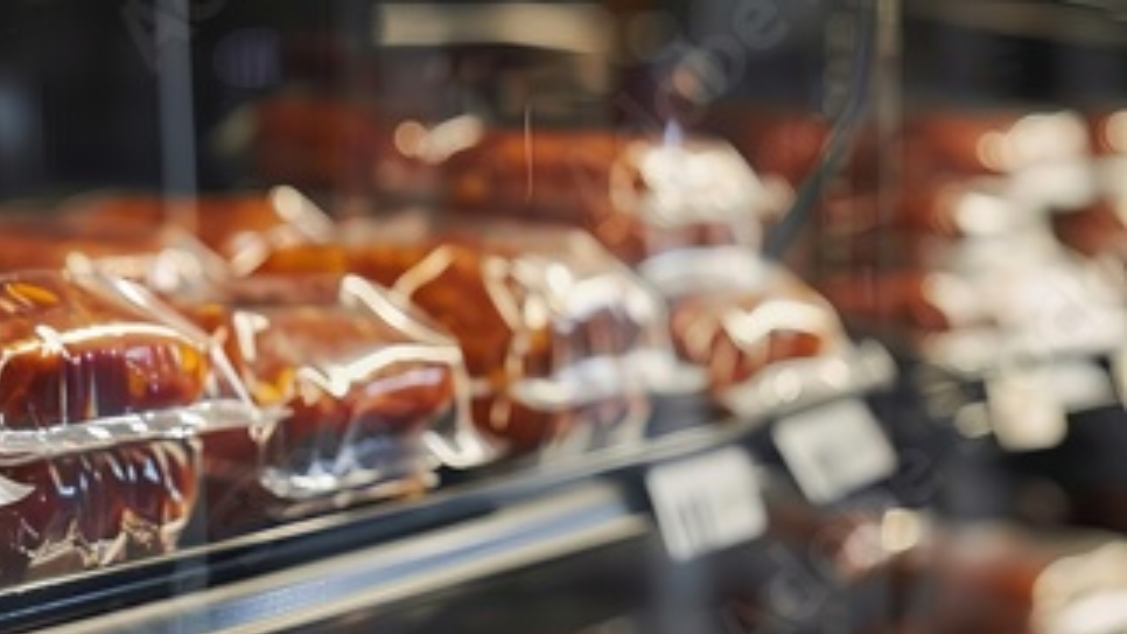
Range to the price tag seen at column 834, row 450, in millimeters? 1537 mm
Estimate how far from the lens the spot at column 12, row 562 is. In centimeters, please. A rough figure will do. 107 cm
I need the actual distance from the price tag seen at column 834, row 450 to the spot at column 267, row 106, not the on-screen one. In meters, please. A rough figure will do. 0.30 m
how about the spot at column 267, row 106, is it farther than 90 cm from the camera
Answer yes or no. yes
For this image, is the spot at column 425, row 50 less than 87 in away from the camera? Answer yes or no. yes
